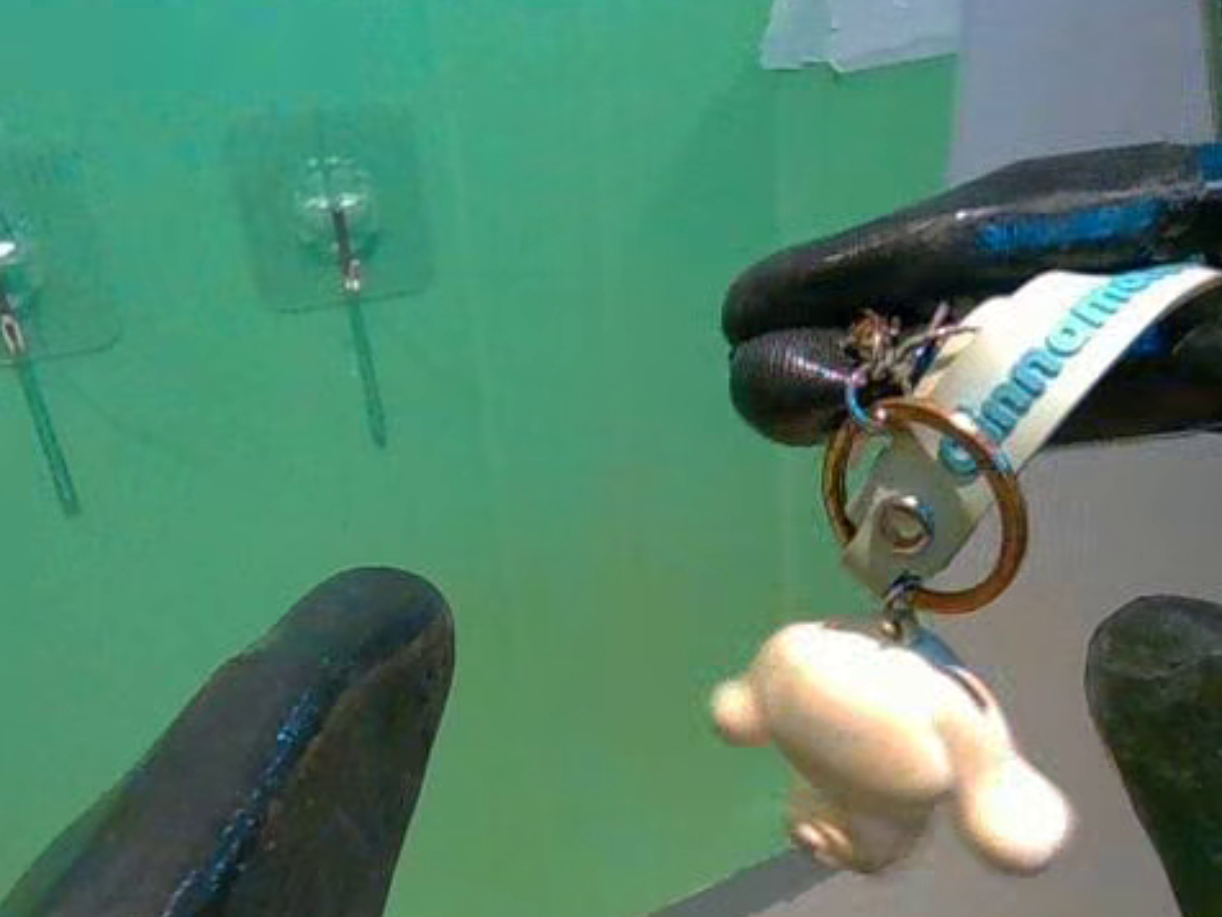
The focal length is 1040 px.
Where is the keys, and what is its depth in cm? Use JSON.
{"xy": [904, 699], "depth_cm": 13.1}
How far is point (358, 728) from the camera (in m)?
0.08
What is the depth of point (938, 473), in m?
0.12
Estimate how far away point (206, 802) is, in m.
0.06
